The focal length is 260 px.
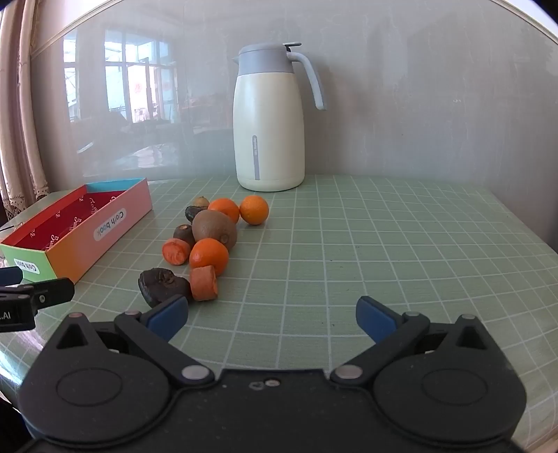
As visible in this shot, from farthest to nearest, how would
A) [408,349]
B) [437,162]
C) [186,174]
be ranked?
[186,174]
[437,162]
[408,349]

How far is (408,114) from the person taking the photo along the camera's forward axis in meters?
0.452

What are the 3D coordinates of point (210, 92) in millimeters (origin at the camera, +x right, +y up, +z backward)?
(-139, 315, -490)

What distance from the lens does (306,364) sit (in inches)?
6.44

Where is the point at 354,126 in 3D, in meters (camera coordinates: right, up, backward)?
(0.166, 0.230, -0.487)

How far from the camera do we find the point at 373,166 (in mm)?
521

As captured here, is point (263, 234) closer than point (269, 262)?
No

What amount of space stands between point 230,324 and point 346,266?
0.132 metres

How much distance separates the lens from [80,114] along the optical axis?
53.4 cm

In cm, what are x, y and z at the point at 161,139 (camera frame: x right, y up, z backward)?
(-27.2, 23.6, -55.6)

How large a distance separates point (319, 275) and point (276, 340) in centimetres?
8.8

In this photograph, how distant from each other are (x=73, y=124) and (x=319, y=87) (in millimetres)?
706

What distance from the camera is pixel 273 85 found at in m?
0.367

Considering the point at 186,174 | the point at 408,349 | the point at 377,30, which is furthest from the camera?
the point at 186,174

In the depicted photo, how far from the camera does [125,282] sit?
247mm

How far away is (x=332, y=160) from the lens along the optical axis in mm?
529

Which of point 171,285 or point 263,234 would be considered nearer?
point 171,285

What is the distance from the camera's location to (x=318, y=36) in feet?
1.321

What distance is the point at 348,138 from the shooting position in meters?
0.501

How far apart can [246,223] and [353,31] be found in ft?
1.468

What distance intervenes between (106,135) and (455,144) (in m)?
0.876

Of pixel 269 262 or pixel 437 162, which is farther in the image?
pixel 437 162

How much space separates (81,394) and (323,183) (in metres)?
0.480
